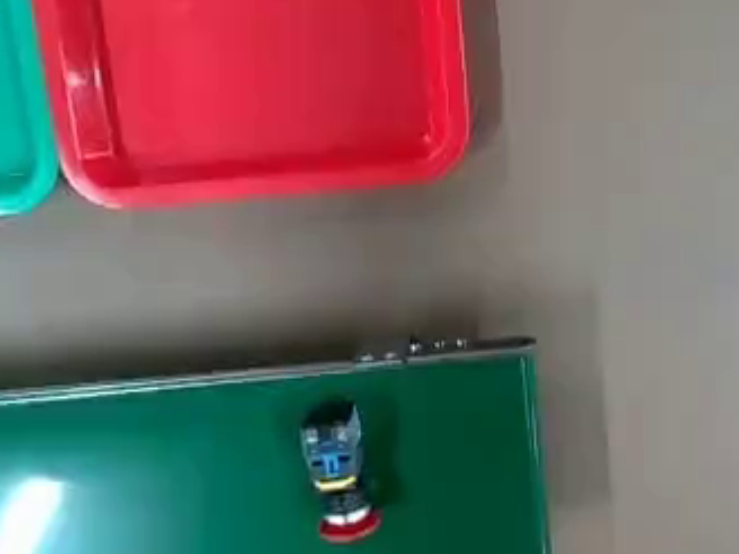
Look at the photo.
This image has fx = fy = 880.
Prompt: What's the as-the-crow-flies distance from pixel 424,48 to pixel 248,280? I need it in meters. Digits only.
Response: 0.197

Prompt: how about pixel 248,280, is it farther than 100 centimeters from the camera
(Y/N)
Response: N

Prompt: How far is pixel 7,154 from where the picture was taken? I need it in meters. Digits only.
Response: 0.611

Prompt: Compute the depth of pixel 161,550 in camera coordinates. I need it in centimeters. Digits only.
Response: 58.6

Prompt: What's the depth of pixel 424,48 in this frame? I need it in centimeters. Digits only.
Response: 56.1

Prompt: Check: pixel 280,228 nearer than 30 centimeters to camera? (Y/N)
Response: N

